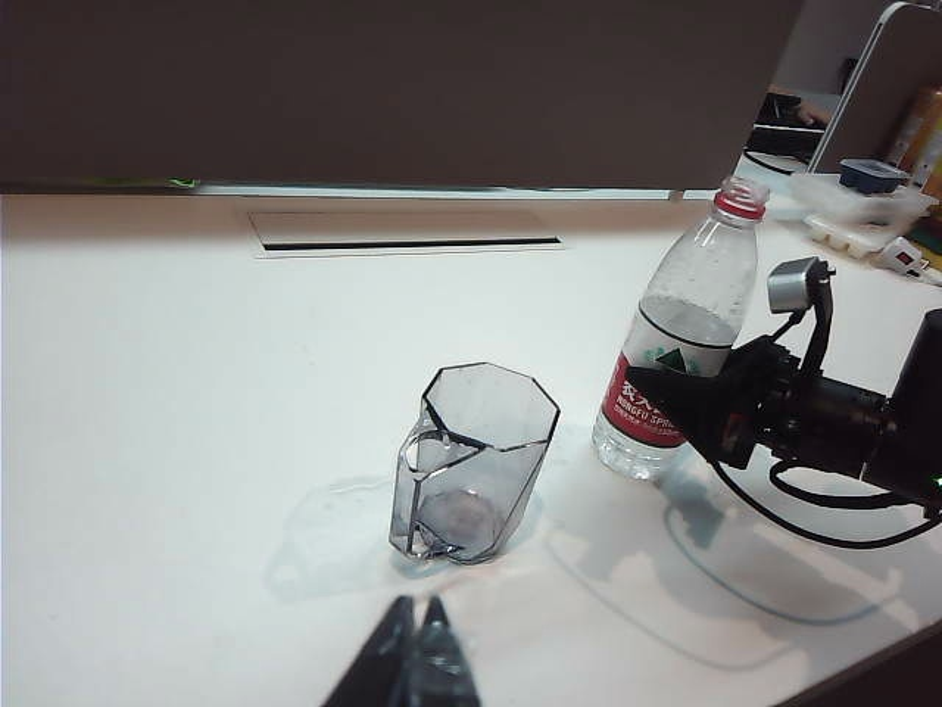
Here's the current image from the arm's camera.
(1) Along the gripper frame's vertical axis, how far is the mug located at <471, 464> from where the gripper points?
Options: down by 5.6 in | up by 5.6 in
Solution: down by 5.6 in
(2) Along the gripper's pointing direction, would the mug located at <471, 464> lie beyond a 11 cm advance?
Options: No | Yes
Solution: Yes
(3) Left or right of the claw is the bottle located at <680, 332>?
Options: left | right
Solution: right
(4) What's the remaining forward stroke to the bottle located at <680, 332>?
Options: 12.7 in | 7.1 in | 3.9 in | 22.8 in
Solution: 12.7 in
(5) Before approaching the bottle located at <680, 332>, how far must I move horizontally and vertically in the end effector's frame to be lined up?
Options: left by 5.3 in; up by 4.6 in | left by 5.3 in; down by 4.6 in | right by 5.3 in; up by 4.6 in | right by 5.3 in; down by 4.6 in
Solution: right by 5.3 in; down by 4.6 in
